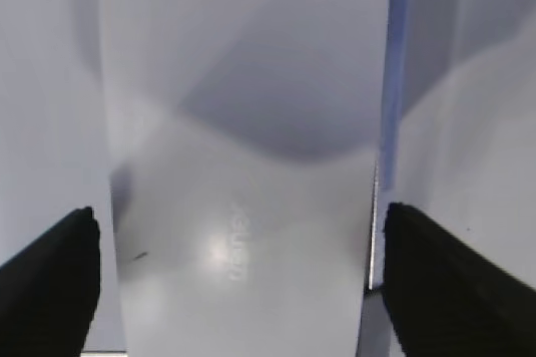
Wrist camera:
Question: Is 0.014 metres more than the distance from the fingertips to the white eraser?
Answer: nope

